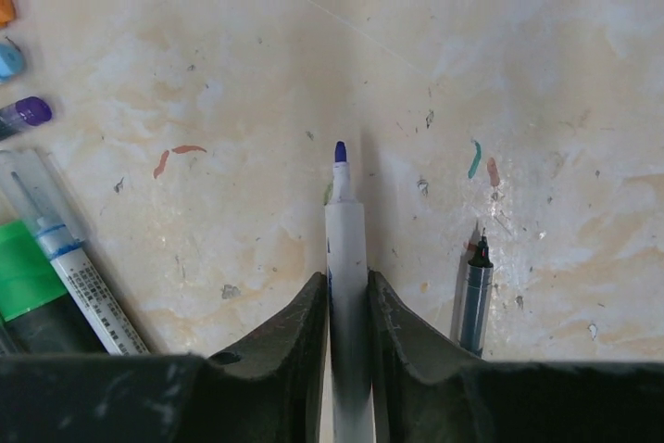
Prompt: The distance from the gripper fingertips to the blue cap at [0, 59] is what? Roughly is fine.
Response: ~142 millimetres

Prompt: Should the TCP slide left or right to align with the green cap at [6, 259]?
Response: Left

